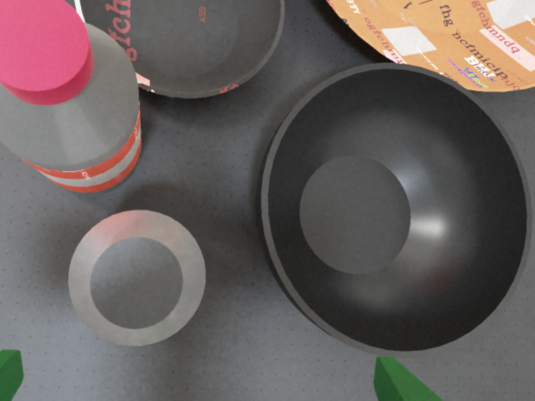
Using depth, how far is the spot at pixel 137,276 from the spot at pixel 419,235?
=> approximately 201 millimeters
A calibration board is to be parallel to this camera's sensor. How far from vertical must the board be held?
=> approximately 73°
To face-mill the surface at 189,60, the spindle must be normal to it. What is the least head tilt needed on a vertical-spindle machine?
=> approximately 0°
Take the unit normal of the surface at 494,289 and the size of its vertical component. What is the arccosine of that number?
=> approximately 86°
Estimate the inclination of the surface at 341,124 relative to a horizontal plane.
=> approximately 40°
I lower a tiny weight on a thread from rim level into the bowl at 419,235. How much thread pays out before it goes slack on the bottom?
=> approximately 54 millimeters
